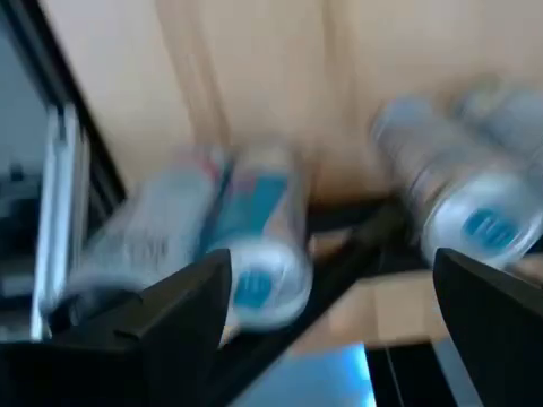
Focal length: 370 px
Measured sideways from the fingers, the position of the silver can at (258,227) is 3.1 cm to the left.
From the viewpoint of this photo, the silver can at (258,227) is 17.0 cm away.
